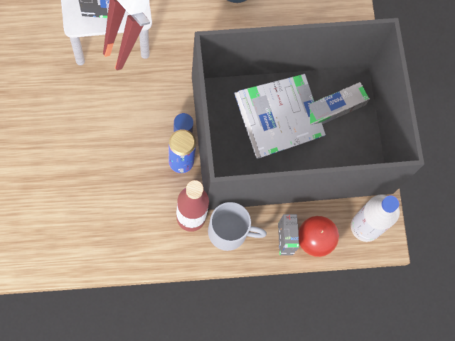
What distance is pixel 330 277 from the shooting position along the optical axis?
2.490 m

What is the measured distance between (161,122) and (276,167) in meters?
0.261

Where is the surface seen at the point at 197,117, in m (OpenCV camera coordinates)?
(-0.060, -0.108, 1.684)

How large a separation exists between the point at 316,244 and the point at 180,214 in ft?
0.909

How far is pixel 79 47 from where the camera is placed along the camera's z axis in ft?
5.548

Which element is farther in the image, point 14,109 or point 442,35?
point 442,35

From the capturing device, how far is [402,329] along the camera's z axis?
8.074 ft

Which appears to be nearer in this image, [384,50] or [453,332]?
[384,50]

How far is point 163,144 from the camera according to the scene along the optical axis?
5.699ft

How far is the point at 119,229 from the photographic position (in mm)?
1680

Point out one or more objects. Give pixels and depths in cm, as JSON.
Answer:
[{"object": "bottle", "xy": [375, 217], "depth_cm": 156.4}, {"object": "cylinder", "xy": [183, 122], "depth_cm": 170.5}]

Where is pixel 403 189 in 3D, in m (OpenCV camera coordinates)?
(0.552, 0.059, 2.584)

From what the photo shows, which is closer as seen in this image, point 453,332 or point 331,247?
point 331,247

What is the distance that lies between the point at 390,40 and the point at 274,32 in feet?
0.790

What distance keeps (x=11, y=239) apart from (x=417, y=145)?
0.822 meters

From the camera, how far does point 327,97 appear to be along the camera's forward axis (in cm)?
174.8

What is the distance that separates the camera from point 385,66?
1692 millimetres

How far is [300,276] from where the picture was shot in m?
2.484
